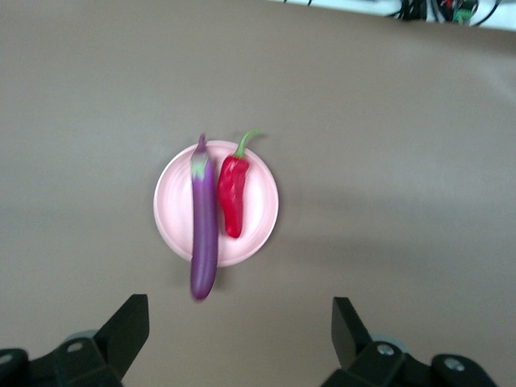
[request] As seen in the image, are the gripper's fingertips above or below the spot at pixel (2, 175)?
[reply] below
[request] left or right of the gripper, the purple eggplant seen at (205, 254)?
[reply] left
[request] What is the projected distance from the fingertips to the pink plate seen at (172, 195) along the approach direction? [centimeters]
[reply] 36
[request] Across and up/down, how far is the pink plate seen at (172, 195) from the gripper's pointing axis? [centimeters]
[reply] left: 13, then up: 3
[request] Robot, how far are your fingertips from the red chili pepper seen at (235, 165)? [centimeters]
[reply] 34
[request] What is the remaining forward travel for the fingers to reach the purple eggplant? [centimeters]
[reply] 30
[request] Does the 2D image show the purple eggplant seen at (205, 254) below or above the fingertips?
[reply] above
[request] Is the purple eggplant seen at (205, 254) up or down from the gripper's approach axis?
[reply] down
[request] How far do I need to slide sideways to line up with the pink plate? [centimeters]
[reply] left: 13
